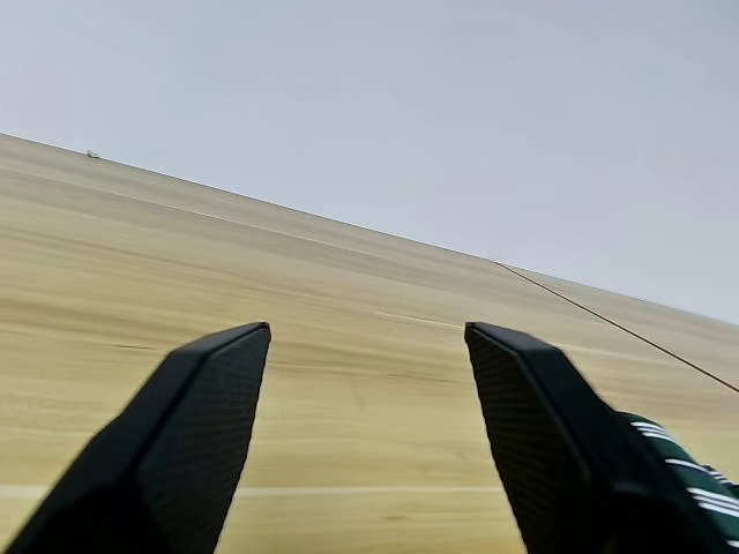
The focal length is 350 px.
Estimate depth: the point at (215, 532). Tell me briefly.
Looks like 74 mm.
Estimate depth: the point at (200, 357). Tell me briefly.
Looks like 69 mm.
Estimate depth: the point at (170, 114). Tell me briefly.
Looks like 503 mm.
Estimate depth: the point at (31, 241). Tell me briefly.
Looks like 268 mm.
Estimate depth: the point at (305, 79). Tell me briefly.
Looks like 514 mm.
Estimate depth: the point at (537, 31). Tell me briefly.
Looks like 522 mm.
